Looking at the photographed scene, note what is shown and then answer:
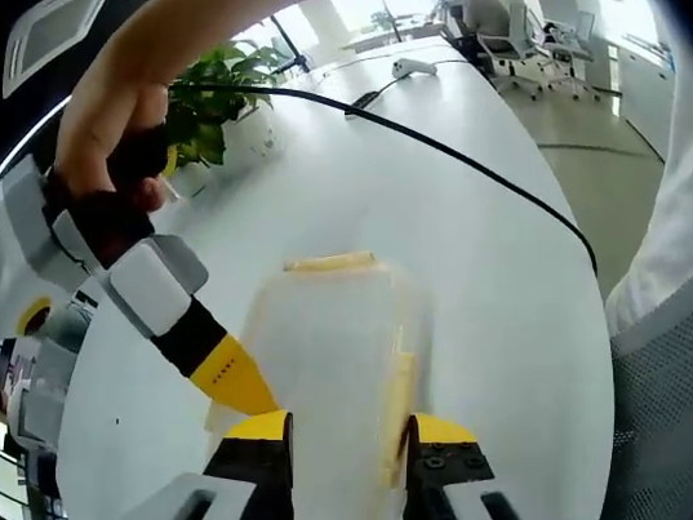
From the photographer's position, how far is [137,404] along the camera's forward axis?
0.885 ft

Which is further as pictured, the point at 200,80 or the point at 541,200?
the point at 200,80

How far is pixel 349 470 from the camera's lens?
5.45 inches

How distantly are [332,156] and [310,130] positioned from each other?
0.643 ft

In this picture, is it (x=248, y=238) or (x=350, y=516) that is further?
(x=248, y=238)

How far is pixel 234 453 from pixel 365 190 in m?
0.307

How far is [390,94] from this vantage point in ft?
1.798

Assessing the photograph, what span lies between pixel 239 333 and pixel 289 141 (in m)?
0.472

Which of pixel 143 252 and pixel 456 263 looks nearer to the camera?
pixel 143 252

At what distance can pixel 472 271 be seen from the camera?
0.664 feet

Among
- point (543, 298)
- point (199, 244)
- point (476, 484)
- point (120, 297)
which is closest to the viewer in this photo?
point (476, 484)

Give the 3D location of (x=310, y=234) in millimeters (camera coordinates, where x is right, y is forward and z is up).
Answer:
(-42, 318, 30)

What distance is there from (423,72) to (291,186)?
0.495m

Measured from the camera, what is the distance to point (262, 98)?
0.500 metres

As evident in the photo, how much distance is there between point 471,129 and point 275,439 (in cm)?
41.3

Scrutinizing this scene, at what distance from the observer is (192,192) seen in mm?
658

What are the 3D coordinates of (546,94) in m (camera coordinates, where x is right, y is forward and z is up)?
(1.796, 1.650, 1.593)

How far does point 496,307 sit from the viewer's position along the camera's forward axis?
0.176 m

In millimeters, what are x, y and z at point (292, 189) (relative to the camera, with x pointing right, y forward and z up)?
(-84, 412, 112)

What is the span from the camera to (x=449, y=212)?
252 mm

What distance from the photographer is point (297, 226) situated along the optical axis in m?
0.339

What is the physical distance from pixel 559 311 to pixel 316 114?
695 mm

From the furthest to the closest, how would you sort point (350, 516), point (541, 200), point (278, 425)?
point (541, 200)
point (350, 516)
point (278, 425)
